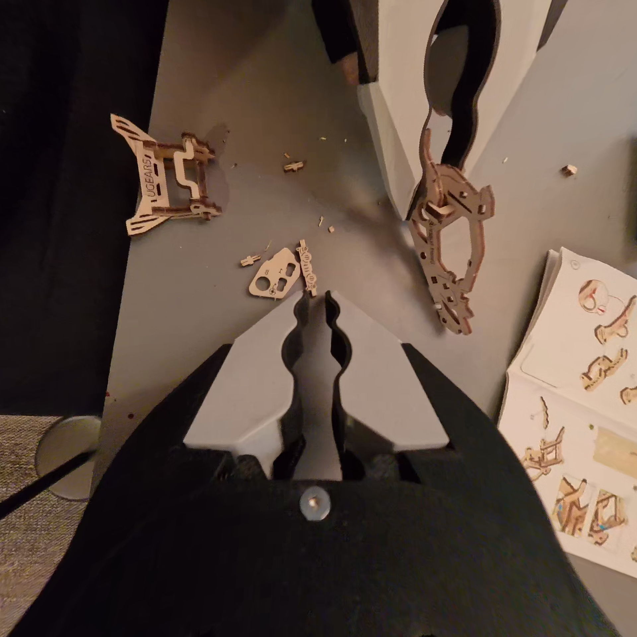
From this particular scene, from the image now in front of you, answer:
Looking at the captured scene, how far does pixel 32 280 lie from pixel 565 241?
12.75 inches

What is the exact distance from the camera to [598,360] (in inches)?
6.71

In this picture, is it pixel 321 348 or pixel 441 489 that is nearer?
pixel 441 489

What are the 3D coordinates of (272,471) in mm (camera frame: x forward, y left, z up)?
(145, 25, -83)

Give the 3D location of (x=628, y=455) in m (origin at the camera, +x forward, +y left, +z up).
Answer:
(0.175, -0.202, -0.089)

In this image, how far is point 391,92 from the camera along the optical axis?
0.337 ft

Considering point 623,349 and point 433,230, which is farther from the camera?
point 623,349

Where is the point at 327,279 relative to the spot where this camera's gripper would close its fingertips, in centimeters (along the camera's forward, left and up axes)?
(0.6, -0.5, 0.8)

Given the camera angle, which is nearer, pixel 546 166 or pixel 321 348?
pixel 321 348

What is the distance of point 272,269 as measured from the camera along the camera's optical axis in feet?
0.49

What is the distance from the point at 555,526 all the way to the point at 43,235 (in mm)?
336

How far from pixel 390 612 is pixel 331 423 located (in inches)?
4.64

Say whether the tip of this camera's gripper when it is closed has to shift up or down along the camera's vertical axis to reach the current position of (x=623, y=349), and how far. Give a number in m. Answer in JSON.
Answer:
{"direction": "down", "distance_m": 0.035}

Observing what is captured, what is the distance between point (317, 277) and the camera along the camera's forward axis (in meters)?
0.16

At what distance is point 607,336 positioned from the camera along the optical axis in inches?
6.70

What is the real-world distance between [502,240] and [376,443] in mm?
172

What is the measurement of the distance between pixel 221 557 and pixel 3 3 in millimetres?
238

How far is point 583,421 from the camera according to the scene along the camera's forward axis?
0.563 ft

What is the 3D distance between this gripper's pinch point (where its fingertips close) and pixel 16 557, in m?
1.16

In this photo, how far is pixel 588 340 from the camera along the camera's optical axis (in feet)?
0.56

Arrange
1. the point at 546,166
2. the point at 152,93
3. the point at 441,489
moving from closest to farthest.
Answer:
the point at 441,489
the point at 152,93
the point at 546,166

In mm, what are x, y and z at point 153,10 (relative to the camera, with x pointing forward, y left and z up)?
(152, 94, 175)

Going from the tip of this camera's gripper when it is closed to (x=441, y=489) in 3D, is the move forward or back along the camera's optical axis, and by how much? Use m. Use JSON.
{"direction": "back", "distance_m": 0.098}

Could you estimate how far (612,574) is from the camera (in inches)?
6.87

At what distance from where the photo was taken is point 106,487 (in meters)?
0.06

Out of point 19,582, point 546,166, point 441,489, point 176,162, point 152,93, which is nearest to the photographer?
point 441,489

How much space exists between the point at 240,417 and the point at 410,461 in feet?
0.14
